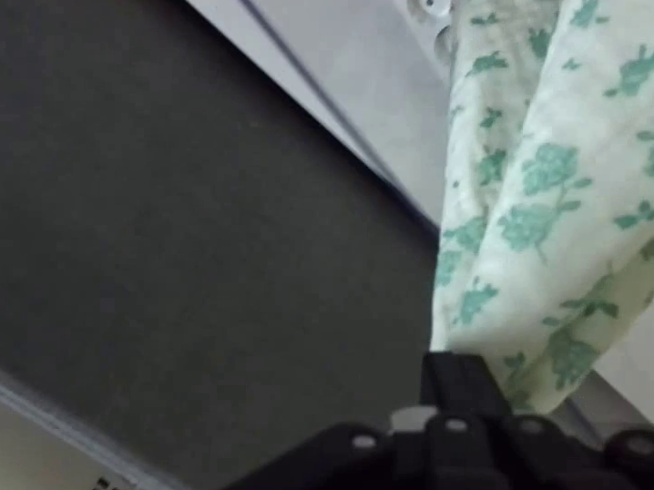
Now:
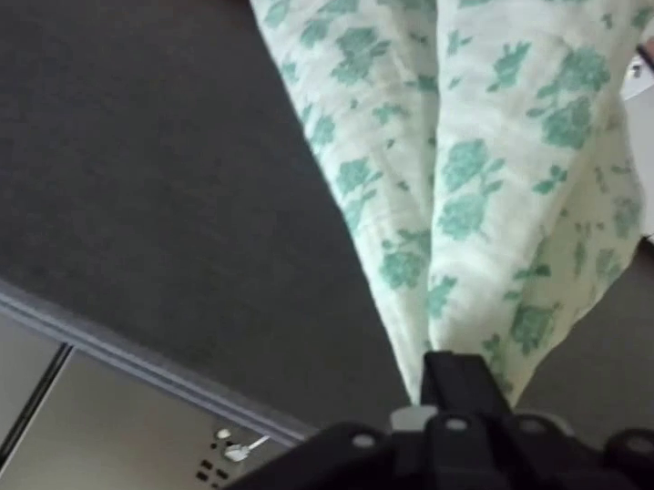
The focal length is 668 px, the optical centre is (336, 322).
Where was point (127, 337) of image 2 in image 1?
[19, 380]
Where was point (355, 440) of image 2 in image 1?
on the gripper
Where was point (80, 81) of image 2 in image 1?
[24, 108]
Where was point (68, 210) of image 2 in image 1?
out of view
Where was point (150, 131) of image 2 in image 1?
[87, 169]
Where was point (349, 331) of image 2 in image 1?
[250, 395]
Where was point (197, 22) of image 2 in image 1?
[158, 60]
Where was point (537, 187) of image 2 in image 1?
moved
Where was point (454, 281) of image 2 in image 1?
moved
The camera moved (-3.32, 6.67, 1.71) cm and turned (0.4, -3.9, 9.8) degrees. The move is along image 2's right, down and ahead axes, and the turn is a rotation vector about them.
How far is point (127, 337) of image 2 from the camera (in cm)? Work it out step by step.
Same point in image 1: (19, 380)
Lens distortion: small
Corrected for the turn = (19, 380) rotated by (-0.4, 3.9, -9.8) degrees = (87, 431)
Shift in y = 431 - 337 = 94 px
Pixels from centre = 431 - 322 = 109 px
Depth = (focal length × move down - pixels from centre × move ahead) / shift = (668 × 6.67 - 109 × 1.71) / 94 = (4455.56 - 186.39) / 94 = 4269.17 / 94 = 45.4 cm
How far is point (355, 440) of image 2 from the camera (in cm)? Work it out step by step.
Same point in image 1: it moves with the camera, so can't triangulate
Depth by eye ≈ 11.9 cm
